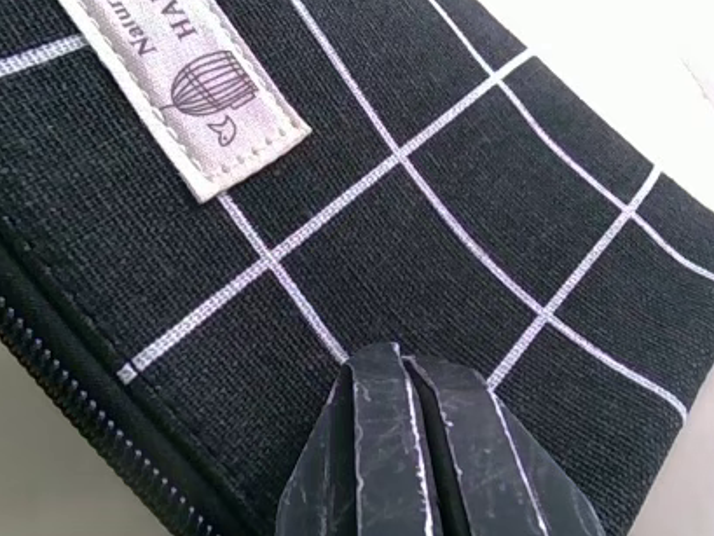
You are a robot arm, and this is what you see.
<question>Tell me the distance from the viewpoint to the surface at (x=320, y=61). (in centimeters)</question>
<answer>Maybe 12.2 cm.</answer>
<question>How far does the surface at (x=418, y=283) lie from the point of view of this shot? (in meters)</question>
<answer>0.113 m or so.</answer>
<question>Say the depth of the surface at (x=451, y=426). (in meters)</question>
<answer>Its depth is about 0.071 m.</answer>
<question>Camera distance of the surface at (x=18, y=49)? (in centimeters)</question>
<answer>Close to 9.3 cm.</answer>
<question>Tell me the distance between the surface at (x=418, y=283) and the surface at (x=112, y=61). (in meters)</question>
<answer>approx 0.057 m</answer>
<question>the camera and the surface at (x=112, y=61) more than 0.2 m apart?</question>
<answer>No</answer>
